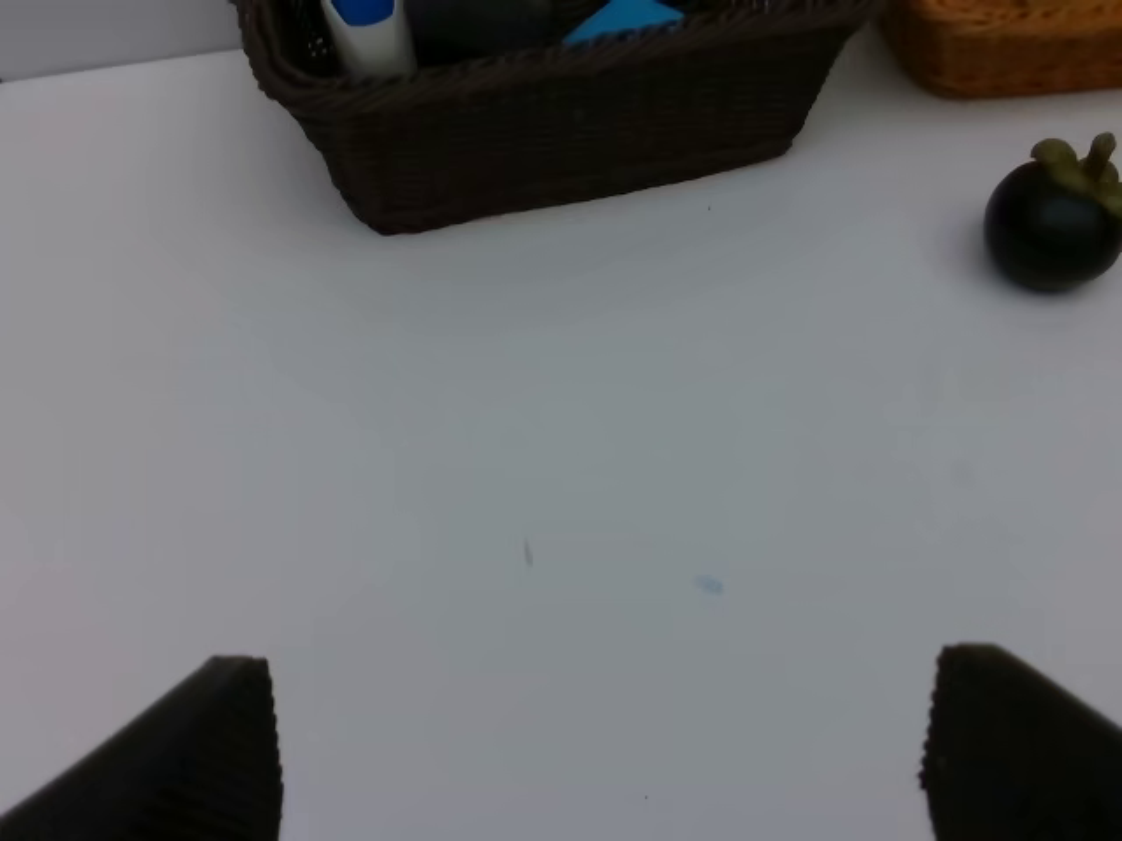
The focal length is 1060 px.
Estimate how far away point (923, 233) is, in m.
0.530
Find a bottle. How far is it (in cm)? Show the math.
Location: (379, 53)
Edges: (335, 41), (408, 31)
Span in the image = √((408 − 335)² + (41 − 31)²) = 74 px
Real span ≈ 3.3 cm
Distance = focal length × real span ÷ span in the image = 1060 × 3.3 ÷ 74 = 47.3 cm
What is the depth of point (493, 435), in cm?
45.1
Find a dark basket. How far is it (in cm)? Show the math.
Location: (707, 95)
Edges: (295, 116), (805, 116)
Span in the image = 805 − 295 = 510 px
Real span ≈ 24.6 cm
Distance = focal length × real span ÷ span in the image = 1060 × 24.6 ÷ 510 = 51.1 cm
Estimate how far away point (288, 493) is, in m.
0.432
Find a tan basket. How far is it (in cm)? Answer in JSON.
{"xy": [965, 48], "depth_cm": 54.4}
